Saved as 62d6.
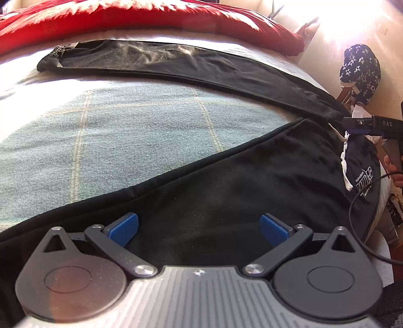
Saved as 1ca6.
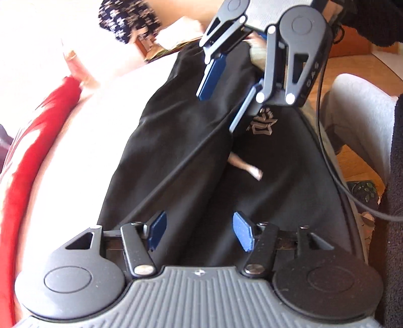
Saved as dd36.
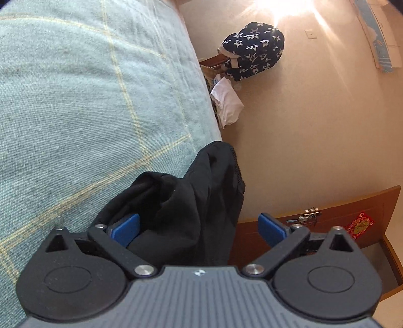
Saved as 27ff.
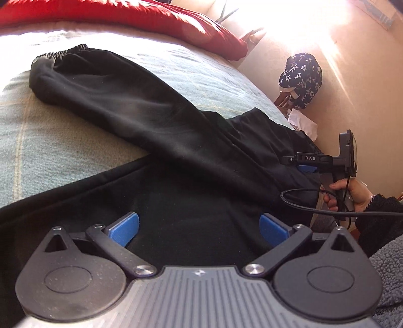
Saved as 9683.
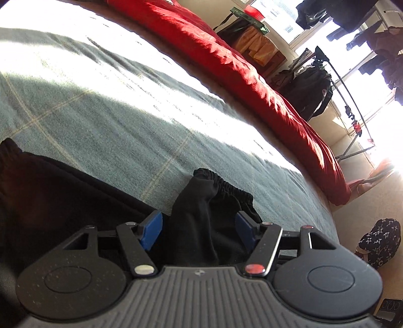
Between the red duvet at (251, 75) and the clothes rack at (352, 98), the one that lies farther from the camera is the clothes rack.
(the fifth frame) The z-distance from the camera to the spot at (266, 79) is 170 centimeters.
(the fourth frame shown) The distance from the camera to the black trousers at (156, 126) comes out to 23 centimeters.
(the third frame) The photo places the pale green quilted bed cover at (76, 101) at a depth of 12 centimeters.
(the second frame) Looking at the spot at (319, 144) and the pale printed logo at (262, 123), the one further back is the pale printed logo at (262, 123).
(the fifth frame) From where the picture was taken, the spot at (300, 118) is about 88 centimeters away.
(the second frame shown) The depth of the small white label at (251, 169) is 21 centimeters.
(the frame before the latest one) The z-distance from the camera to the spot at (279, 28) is 143 centimeters.
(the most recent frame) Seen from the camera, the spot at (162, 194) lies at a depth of 22 centimeters.
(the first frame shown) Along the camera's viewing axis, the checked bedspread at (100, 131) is 19 centimeters out.
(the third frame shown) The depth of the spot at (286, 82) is 122 centimeters.
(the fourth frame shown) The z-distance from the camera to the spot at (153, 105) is 25 centimeters.
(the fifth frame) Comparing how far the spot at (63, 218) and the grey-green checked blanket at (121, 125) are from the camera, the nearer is the spot at (63, 218).
